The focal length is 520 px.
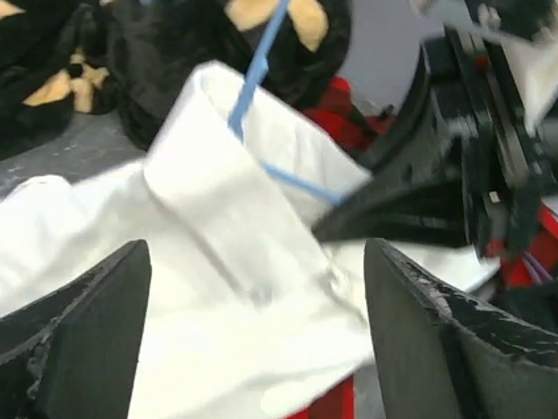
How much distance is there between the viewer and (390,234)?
26.0 cm

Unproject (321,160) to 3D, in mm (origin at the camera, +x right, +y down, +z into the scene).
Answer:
(22, -25, 263)

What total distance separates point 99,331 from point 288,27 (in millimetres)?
422

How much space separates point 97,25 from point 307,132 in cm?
41.0

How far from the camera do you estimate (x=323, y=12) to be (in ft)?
1.630

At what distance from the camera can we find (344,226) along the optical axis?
0.861 ft

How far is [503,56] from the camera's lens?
186 millimetres

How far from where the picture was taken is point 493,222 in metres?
0.214

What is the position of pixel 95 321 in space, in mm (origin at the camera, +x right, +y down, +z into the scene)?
(-36, 22, 100)

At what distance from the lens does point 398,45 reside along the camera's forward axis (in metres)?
0.735

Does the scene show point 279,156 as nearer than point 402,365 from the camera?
No

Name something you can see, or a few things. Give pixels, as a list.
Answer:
- shirt [216,265]

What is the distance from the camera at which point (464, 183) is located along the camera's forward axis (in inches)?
8.11

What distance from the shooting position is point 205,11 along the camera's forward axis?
1.764 ft

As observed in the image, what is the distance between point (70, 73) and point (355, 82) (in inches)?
17.25

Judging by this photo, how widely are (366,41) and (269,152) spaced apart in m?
0.555

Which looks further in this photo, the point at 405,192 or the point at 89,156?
the point at 89,156

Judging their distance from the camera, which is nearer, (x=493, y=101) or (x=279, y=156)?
(x=493, y=101)
